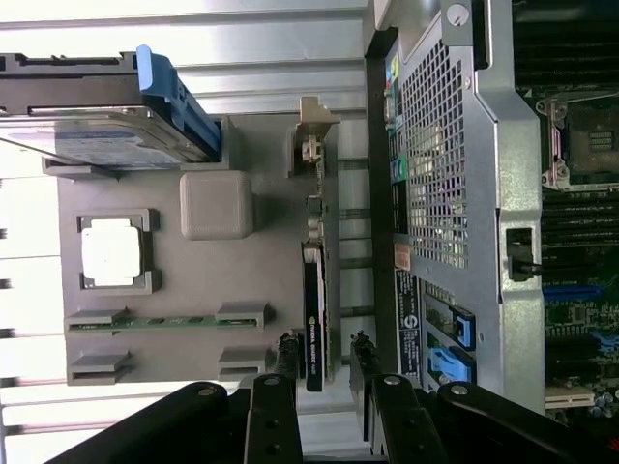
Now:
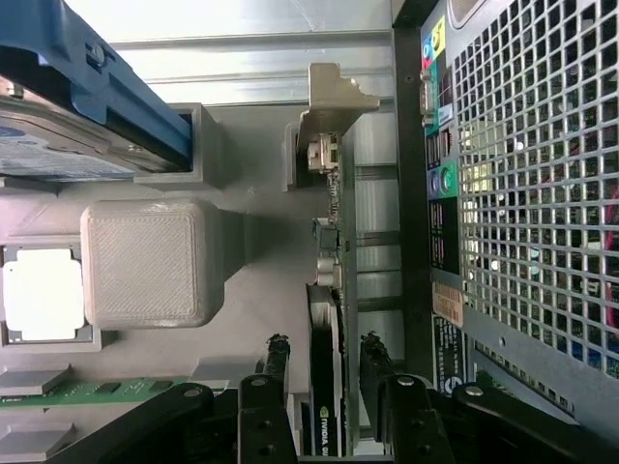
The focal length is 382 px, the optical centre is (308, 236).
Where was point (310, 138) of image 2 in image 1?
[303, 139]
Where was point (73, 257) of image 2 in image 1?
[131, 225]
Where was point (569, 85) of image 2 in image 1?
[448, 108]
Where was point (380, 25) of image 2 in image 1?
[357, 54]
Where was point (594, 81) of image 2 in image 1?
[456, 108]
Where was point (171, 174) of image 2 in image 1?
[206, 163]
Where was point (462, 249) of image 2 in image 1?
[409, 216]
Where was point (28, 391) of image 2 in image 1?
[101, 320]
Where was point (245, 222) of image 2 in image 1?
[256, 201]
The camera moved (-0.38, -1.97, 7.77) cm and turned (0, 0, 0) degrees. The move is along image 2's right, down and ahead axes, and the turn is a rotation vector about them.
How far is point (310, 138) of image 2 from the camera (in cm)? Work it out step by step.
Match in image 1: (303, 139)
Lens distortion: small
Corrected for the turn = (303, 139) rotated by (0, 0, 0) degrees = (303, 139)
Disparity in x = 303 - 310 = -7 px, too small to triangulate
Depth ~ 14.7 cm
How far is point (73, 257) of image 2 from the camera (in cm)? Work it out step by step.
Match in image 1: (131, 225)
Lens distortion: small
Corrected for the turn = (131, 225) rotated by (0, 0, 0) degrees = (131, 225)
Disparity in x = 131 - 73 = 58 px
Pixels from centre = 131 - 308 = -177 px
Depth = (focal length * move right - pixels from centre * move ahead) / disparity = (382 * (-0.38) - (-177) * 7.77) / 58 = (-145.16 - (-1375.29)) / 58 = 1230.13 / 58 = 21.2 cm
